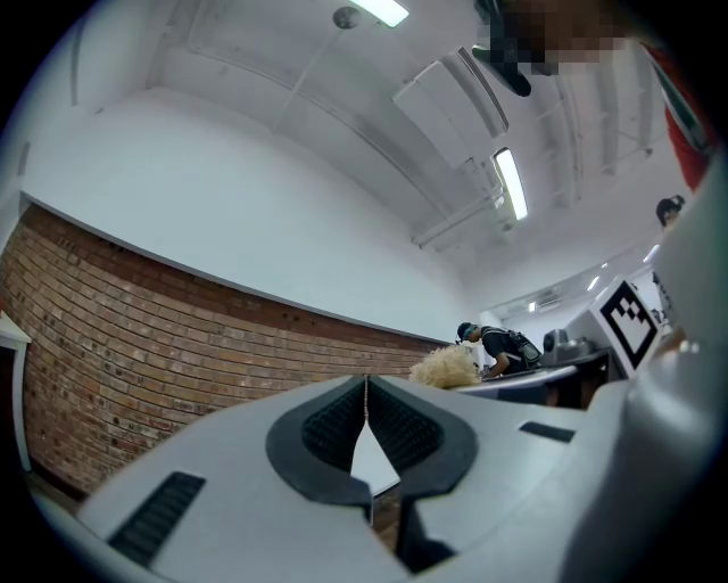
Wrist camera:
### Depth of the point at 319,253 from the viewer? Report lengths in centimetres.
About 125.3 centimetres.

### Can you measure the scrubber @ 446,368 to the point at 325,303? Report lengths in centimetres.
About 107.4 centimetres.

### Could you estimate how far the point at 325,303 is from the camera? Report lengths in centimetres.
About 114.7 centimetres.

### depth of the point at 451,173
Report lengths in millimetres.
About 2008 millimetres.

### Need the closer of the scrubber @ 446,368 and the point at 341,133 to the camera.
The scrubber @ 446,368.

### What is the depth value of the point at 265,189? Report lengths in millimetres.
About 1093 millimetres.

